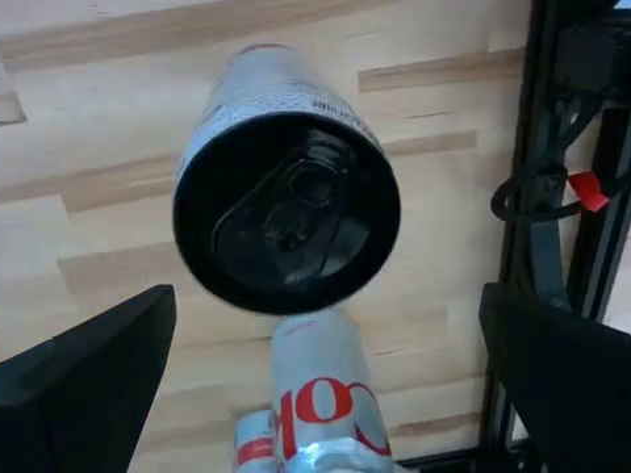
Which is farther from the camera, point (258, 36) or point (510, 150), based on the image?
point (510, 150)

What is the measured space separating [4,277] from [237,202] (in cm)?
25.4

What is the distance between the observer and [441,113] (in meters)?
0.262

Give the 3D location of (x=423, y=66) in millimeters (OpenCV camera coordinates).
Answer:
(62, -98, 248)

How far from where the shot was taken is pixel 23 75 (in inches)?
8.76

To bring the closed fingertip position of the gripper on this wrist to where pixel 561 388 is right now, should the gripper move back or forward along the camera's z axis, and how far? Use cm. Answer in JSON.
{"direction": "back", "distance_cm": 3.0}

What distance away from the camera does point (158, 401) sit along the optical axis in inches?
13.58

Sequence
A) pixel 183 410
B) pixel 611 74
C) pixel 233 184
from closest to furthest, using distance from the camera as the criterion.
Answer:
pixel 233 184 < pixel 611 74 < pixel 183 410

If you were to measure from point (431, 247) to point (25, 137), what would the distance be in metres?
0.268

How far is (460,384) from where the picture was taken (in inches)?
14.89

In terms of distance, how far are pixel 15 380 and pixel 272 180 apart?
0.232ft

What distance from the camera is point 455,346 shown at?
356 mm

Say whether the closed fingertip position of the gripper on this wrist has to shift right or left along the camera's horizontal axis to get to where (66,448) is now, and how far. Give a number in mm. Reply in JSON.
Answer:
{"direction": "left", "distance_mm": 44}

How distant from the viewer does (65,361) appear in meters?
0.065

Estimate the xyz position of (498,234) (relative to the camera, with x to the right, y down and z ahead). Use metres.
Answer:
(0.130, -0.001, 0.308)

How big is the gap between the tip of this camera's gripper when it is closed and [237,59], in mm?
157

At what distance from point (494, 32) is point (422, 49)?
0.042m

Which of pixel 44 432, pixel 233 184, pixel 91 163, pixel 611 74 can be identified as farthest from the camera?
pixel 91 163

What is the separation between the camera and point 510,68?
0.254 meters

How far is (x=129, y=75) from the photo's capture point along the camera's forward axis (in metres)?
0.230

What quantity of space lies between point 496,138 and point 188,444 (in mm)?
349

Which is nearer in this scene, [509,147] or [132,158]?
[132,158]

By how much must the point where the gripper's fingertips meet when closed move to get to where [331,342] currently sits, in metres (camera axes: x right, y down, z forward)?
(0.005, 0.052, 0.176)

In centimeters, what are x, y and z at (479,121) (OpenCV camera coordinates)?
(10.0, -7.1, 26.7)

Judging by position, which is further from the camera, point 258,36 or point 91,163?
point 91,163

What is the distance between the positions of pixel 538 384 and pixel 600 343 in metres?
0.017

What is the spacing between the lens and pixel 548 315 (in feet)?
0.280
